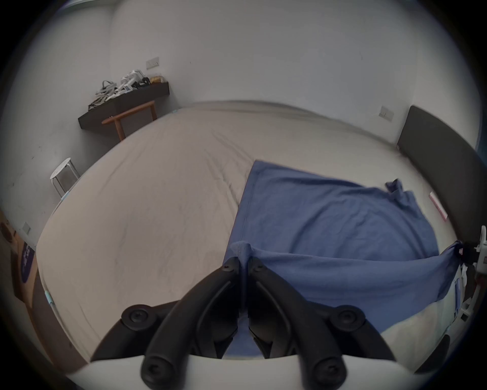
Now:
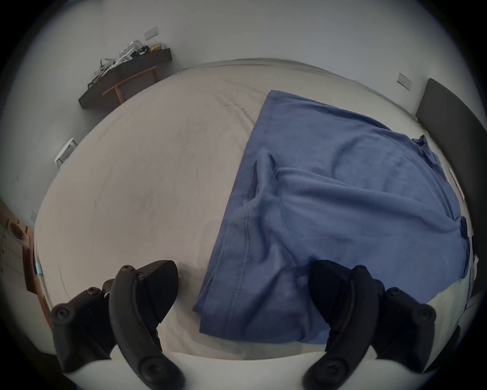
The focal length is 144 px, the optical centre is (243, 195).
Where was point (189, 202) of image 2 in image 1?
[195, 274]
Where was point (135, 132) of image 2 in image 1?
[140, 196]
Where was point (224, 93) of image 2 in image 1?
[215, 161]
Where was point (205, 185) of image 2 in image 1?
[204, 263]
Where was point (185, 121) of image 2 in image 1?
[184, 195]
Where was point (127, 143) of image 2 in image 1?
[135, 207]
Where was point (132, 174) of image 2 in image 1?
[147, 243]
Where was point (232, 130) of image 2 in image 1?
[221, 213]
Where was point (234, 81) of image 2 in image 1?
[224, 140]
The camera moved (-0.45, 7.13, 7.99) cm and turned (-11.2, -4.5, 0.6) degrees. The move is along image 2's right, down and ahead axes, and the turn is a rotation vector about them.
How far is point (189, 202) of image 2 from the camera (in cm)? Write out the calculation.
Same point in image 1: (195, 274)
Lens distortion: too large to triangulate
Depth by eye ≈ 12.8 cm
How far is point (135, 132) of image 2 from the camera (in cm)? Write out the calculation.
Same point in image 1: (140, 196)
Lens distortion: too large to triangulate
Depth by eye ≈ 21.8 cm
